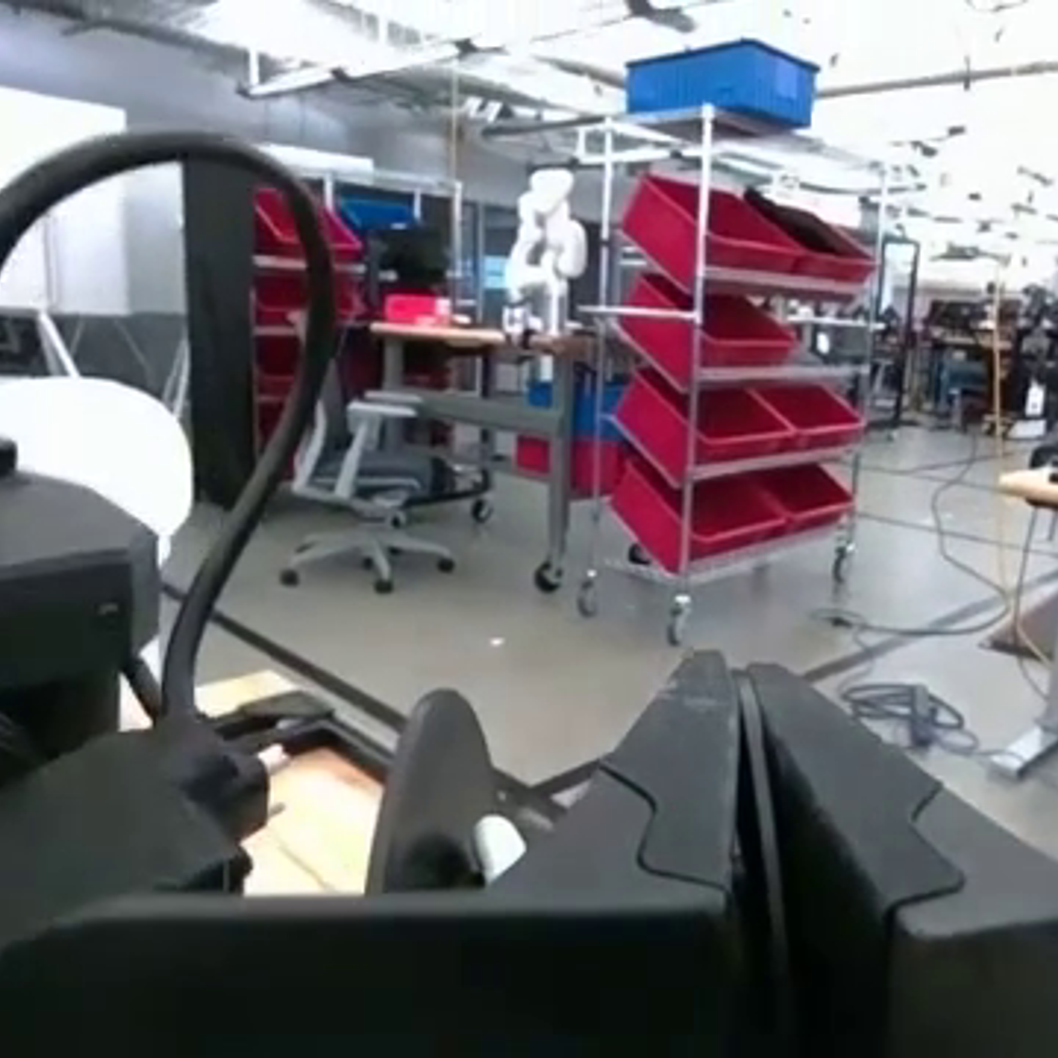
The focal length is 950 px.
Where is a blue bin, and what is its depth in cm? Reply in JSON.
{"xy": [742, 74], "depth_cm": 289.7}
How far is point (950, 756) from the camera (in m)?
2.531
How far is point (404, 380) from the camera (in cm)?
416.0
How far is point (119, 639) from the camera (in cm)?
20.6
